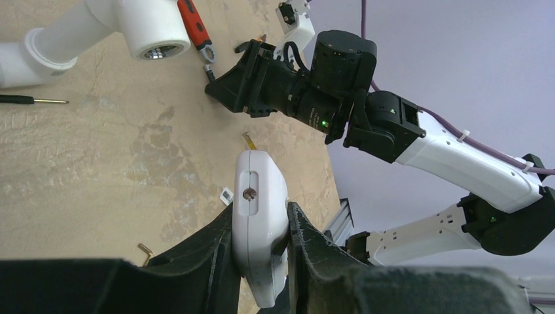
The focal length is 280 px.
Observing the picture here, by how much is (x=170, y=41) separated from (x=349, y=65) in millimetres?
193

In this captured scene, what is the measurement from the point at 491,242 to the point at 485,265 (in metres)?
0.512

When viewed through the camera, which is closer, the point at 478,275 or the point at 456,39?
the point at 478,275

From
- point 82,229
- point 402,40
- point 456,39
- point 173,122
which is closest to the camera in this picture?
point 82,229

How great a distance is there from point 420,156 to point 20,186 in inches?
15.90

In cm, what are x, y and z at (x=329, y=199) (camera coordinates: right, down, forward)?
(13.4, 11.4, 79.1)

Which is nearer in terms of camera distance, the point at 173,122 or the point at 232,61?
the point at 173,122

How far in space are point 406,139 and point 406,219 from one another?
0.591 metres

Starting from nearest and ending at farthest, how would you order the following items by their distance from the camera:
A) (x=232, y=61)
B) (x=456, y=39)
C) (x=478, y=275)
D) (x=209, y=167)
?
(x=478, y=275)
(x=209, y=167)
(x=232, y=61)
(x=456, y=39)

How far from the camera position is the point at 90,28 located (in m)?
0.191

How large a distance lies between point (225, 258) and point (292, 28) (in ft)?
1.090

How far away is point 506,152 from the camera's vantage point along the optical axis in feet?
2.265

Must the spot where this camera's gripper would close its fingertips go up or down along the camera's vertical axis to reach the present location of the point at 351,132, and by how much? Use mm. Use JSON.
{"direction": "up", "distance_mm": 56}

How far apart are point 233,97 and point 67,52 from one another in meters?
0.212

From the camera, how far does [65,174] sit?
0.255 metres

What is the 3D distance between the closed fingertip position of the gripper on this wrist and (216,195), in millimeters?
283

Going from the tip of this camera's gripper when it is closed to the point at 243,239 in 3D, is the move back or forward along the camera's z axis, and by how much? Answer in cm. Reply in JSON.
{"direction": "back", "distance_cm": 4.9}

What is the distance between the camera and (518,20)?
24.75 inches

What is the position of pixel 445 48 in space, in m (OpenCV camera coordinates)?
(0.413, -0.281, 0.702)

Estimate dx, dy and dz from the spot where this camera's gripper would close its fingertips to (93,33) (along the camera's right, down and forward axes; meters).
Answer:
(-0.125, -0.113, 0.047)

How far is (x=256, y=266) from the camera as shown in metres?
0.102

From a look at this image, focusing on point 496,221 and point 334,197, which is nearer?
point 496,221

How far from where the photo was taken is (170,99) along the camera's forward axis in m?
0.373

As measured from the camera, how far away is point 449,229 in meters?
0.443

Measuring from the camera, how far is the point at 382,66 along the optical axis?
2.553 feet

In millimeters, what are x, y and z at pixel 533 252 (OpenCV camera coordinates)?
(682, 254, 756)

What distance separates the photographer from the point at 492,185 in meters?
0.349
